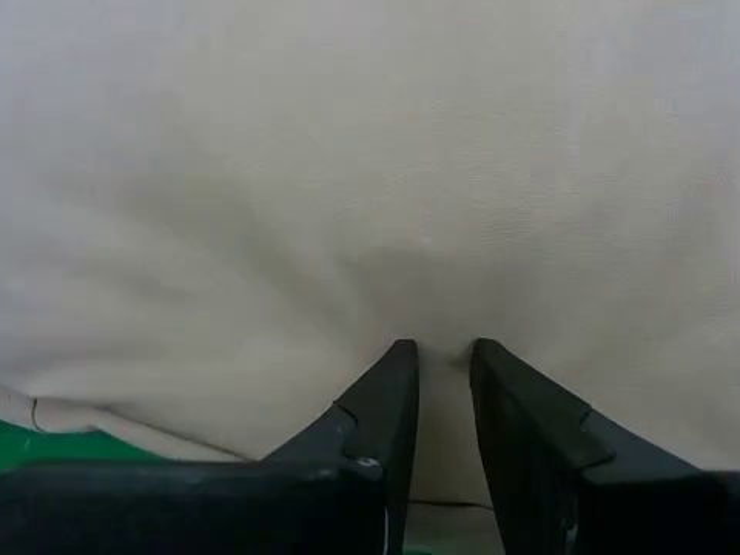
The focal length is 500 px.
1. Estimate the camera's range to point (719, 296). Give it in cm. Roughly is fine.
Roughly 11 cm.
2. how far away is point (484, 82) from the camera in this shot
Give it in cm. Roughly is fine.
Around 12 cm.
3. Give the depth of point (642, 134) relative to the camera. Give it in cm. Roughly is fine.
12 cm or so.
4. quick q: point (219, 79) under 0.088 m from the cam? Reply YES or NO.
NO
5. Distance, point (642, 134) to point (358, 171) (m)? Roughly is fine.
Around 0.07 m.
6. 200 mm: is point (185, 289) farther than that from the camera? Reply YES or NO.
NO
